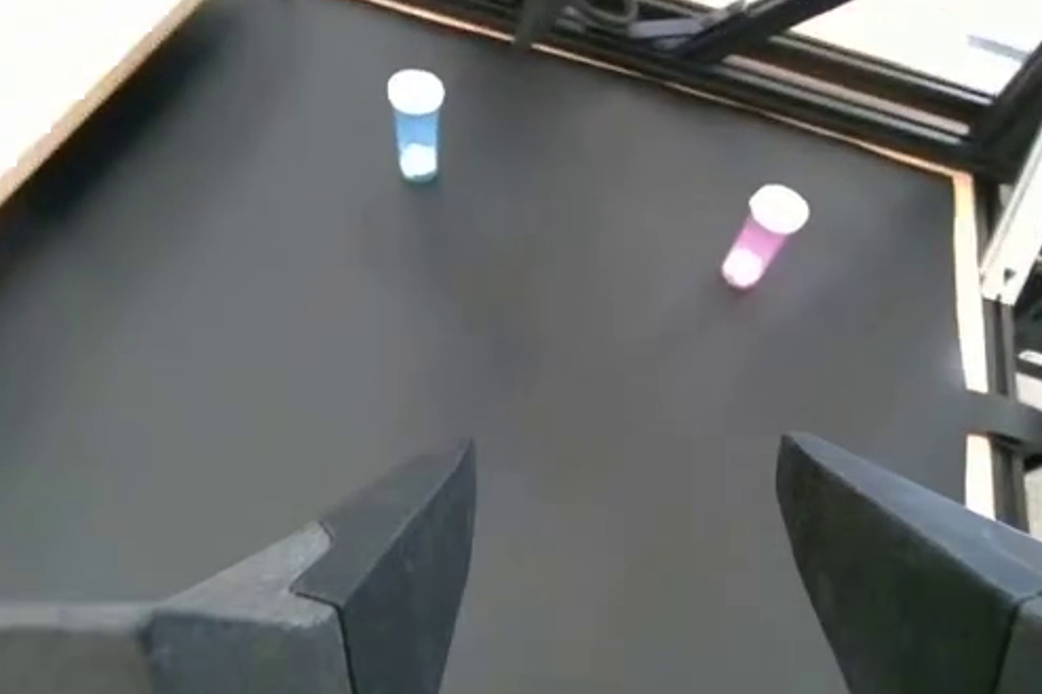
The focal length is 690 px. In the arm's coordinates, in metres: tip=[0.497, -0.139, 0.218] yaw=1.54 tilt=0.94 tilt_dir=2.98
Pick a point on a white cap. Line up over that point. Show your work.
White cap: at (414, 83)
Going straight down, the gripper lands at: (499, 670)
Error right in the image ≈ -0.067 m
Error up in the image ≈ 0.274 m
Image right, in the arm's axes = (cos(yaw), sin(yaw)) = (cos(1.54), sin(1.54)) = (0.031, 1.000)
Image up, in the arm's axes = (-sin(yaw), cos(yaw)) = (-1.000, 0.031)
Move = error right · image right + error up · image up = -0.067 · (0.031, 1.000) + 0.274 · (-1.000, 0.031) = (-0.276, -0.059) m
Target = tip + move = (0.497, -0.139) + (-0.276, -0.059) = (0.221, -0.198) m
Length of the move = √((-0.276)² + (-0.059)²) = 0.282 m
Already lined up (within 0.02 m)? 0.282 ≥ 0.02, so no
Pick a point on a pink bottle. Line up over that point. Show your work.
Pink bottle: at (779, 209)
Going straight down, the gripper lands at: (499, 670)
Error right in the image ≈ 0.128 m
Error up in the image ≈ 0.215 m
Image right, in the arm's axes = (cos(yaw), sin(yaw)) = (cos(1.54), sin(1.54)) = (0.031, 1.000)
Image up, in the arm's axes = (-sin(yaw), cos(yaw)) = (-1.000, 0.031)
Move = error right · image right + error up · image up = 0.128 · (0.031, 1.000) + 0.215 · (-1.000, 0.031) = (-0.211, 0.135) m
Target = tip + move = (0.497, -0.139) + (-0.211, 0.135) = (0.286, -0.004) m
Length of the move = √((-0.211)² + 0.135²) = 0.250 m
Already lined up (within 0.02 m)? 0.250 ≥ 0.02, so no
